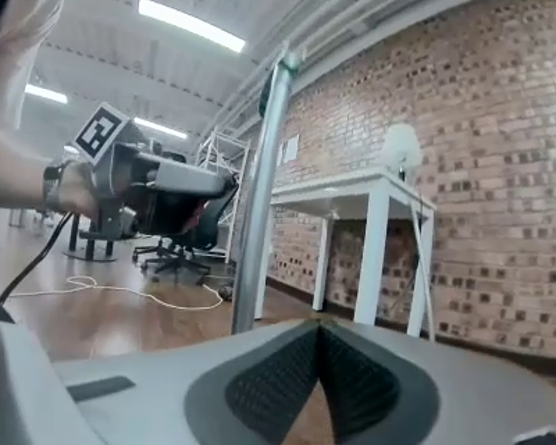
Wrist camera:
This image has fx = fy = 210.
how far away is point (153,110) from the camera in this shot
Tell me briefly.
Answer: 159.7 inches, roughly.
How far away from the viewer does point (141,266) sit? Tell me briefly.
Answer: 71.0 inches from the camera.
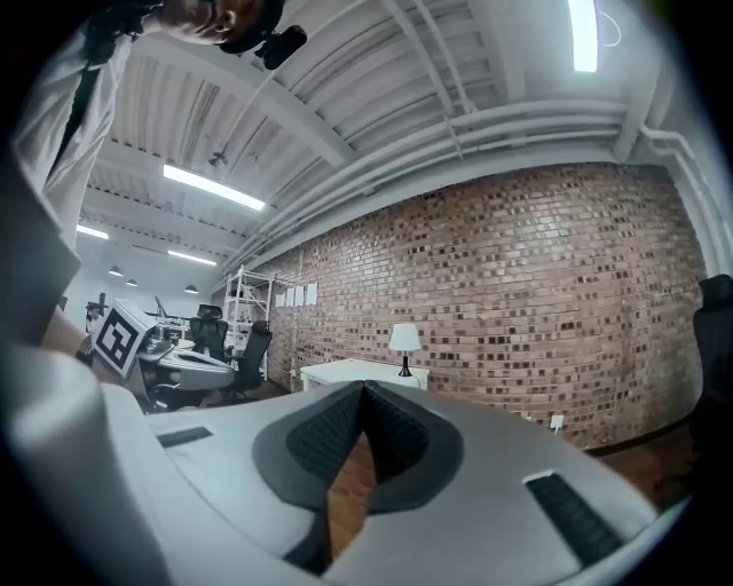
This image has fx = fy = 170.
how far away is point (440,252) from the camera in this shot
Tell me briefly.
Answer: 51.0 inches, roughly.
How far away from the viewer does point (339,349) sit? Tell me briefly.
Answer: 67.1 inches from the camera.
